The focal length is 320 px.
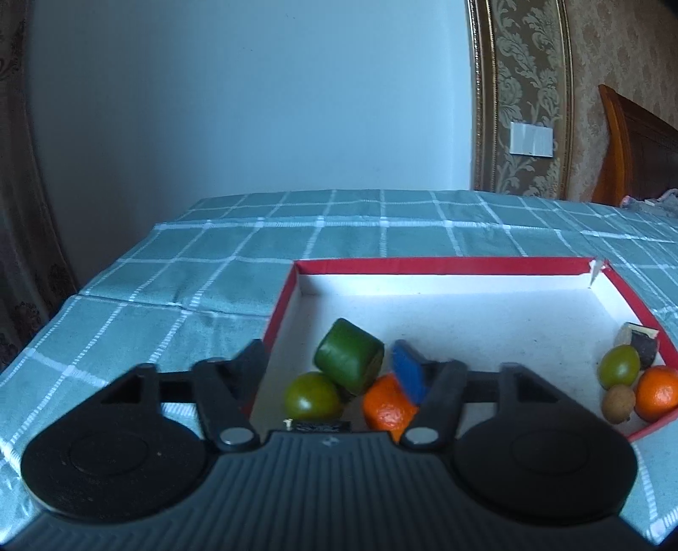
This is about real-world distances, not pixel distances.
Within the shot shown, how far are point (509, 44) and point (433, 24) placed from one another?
0.692 feet

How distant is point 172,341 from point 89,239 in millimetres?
784

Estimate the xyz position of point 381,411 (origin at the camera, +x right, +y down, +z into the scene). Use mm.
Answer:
(26, 71, 145)

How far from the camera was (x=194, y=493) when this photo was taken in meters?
0.04

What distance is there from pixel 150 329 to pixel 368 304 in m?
0.20

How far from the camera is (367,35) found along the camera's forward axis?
60.9 cm

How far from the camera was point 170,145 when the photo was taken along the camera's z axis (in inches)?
26.82

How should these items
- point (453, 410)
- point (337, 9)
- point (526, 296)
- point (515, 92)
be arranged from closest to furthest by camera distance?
1. point (453, 410)
2. point (526, 296)
3. point (337, 9)
4. point (515, 92)

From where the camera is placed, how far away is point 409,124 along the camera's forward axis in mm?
729

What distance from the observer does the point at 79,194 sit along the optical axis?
2.220 feet

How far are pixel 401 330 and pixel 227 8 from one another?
79.9cm

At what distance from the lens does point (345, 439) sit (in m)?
0.06

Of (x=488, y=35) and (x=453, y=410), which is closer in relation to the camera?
(x=453, y=410)

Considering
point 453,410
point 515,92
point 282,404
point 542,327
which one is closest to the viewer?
point 453,410

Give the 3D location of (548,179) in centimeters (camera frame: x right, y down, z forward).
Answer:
(66.2, -27.0, 76.2)

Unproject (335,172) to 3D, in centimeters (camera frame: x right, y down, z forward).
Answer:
(1.4, -24.3, 77.2)

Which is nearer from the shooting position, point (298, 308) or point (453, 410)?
point (453, 410)

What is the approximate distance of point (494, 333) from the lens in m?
0.22

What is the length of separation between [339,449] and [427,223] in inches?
16.04

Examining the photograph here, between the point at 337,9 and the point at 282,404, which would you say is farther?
the point at 337,9

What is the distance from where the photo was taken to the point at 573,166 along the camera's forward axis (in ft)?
2.65

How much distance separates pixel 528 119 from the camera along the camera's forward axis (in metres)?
0.67

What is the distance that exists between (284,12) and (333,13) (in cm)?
11.7
